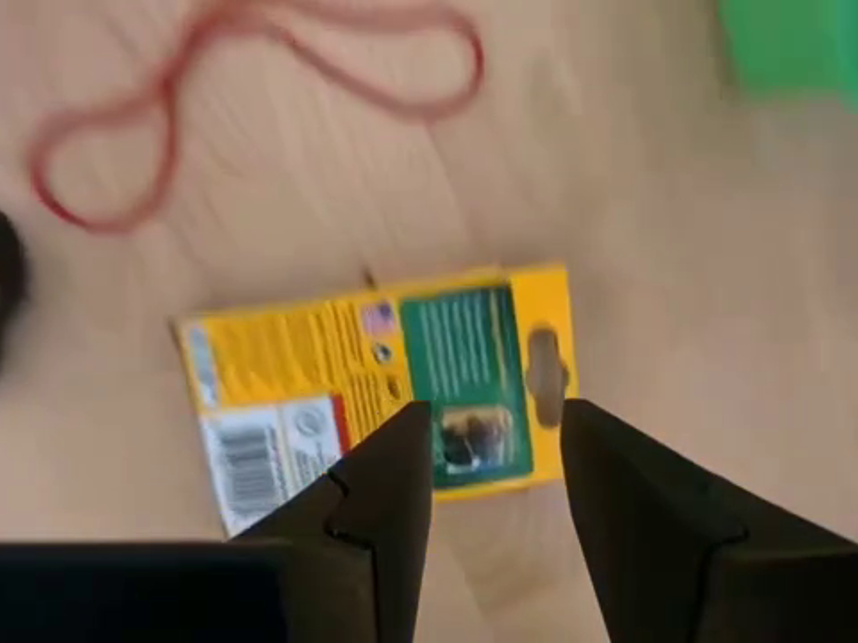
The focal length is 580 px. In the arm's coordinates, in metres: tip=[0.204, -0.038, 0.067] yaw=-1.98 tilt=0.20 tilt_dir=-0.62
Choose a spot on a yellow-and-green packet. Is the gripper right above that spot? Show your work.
Yellow-and-green packet: pixel (383, 393)
Going straight down, the gripper lands at: (463, 346)
Offset right in the image ≈ -0.025 m
Offset up in the image ≈ -0.014 m
Image right, in the arm's axes = (cos(yaw), sin(yaw)) = (cos(-1.98), sin(-1.98)) = (-0.398, -0.917)
Image up, in the arm's axes = (-sin(yaw), cos(yaw)) = (0.917, -0.398)
Move = offset right * image right + offset up * image up = -0.025 * (-0.398, -0.917) + (-0.014) * (0.917, -0.398) = (-0.003, 0.028) m
Goal = tip + move = (0.204, -0.038) + (-0.003, 0.028) = (0.201, -0.010) m
Distance to move = sqrt((-0.003)^2 + 0.028^2) = 0.028 m
Lined up (within 0.02 m)? 0.028 >= 0.02, so no
